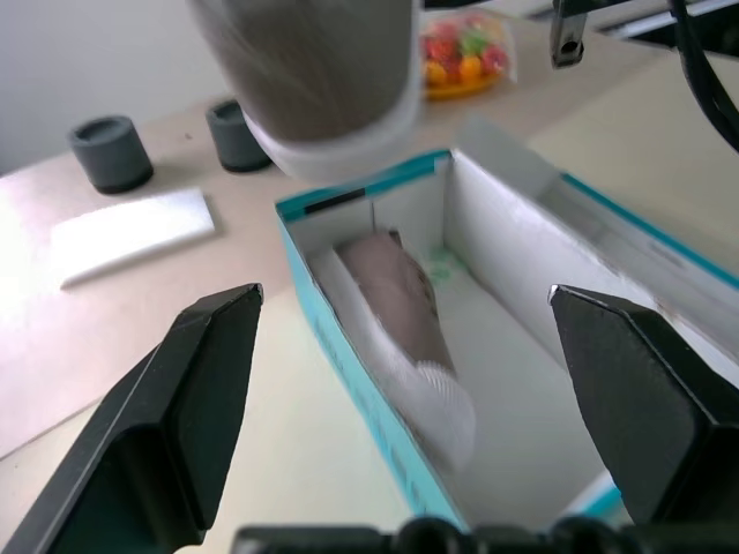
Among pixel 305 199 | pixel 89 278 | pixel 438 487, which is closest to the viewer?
pixel 438 487

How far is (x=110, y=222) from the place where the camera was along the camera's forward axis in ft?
1.357

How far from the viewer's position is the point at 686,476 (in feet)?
0.204

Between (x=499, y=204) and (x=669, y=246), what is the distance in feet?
0.354

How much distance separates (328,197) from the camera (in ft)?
0.920

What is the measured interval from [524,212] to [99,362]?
29.0cm

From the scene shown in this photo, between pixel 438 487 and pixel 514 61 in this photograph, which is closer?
pixel 438 487

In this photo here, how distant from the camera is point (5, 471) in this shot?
0.255 meters

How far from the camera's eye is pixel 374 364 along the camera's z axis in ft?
0.701

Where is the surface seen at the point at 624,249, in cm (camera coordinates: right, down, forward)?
(16.9, -1.9, 30.0)

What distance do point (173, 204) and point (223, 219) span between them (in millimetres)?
56

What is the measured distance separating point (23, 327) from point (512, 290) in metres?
0.353

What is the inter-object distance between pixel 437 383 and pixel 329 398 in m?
0.086

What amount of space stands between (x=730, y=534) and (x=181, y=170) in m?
0.514

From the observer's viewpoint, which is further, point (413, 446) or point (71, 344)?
point (71, 344)

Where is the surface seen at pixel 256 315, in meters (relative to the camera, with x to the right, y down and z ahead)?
(-0.025, 0.008, 0.102)

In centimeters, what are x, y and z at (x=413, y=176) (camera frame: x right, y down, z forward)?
(2.9, -6.8, 29.9)

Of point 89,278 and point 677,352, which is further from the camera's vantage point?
point 89,278

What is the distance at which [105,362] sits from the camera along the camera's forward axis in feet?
0.996

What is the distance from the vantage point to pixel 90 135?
1.456 ft

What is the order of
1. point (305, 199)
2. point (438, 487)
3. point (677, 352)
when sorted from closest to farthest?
point (677, 352)
point (438, 487)
point (305, 199)

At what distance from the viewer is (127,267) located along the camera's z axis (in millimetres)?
372

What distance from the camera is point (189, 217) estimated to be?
40.8cm
